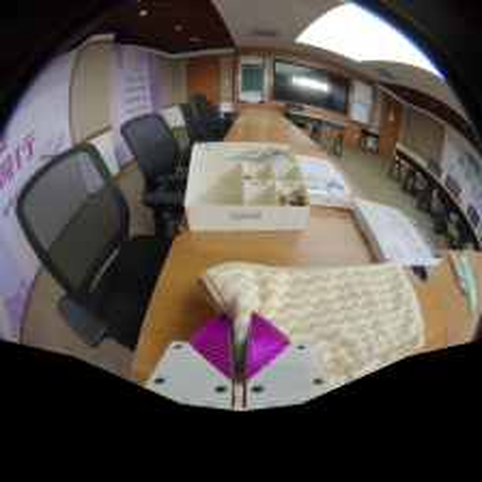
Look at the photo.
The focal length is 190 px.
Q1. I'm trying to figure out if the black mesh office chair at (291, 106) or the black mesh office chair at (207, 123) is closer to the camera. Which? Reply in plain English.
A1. Comparing the black mesh office chair at (291, 106) and the black mesh office chair at (207, 123), the smaller distance from the camera belongs to the black mesh office chair at (207, 123).

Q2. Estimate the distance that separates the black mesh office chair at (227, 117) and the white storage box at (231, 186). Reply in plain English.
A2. Measured point to point, the black mesh office chair at (227, 117) and the white storage box at (231, 186) are 92.6 inches apart.

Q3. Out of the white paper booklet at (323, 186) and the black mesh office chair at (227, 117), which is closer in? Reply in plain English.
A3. Out of the white paper booklet at (323, 186) and the black mesh office chair at (227, 117), closest to the camera is the white paper booklet.

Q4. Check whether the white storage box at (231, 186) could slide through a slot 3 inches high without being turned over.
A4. No.

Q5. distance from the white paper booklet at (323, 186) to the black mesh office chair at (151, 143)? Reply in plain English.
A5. As the crow flies, the white paper booklet at (323, 186) to the black mesh office chair at (151, 143) is 38.9 inches.

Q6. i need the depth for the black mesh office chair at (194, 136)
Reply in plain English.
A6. Relative to the camera, the black mesh office chair at (194, 136) sits at a depth of 56.4 inches.

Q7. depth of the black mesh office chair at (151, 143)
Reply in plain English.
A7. The black mesh office chair at (151, 143) sits 35.9 inches from the camera.

